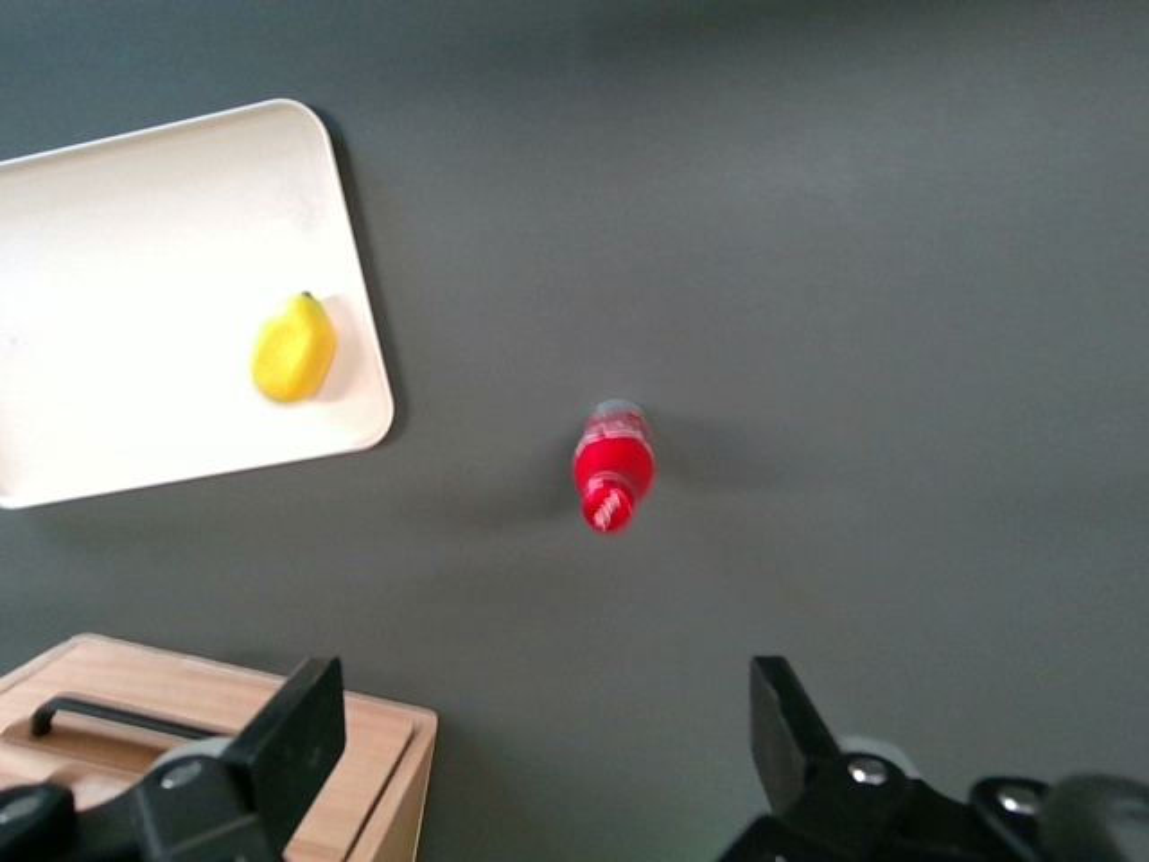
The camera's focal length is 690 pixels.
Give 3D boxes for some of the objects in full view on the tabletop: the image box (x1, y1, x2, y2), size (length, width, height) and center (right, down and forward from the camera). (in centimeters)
red bottle: [573, 400, 655, 533]; [4.8, 4.6, 15.8]; [2.7, 1.2, 45.4] cm

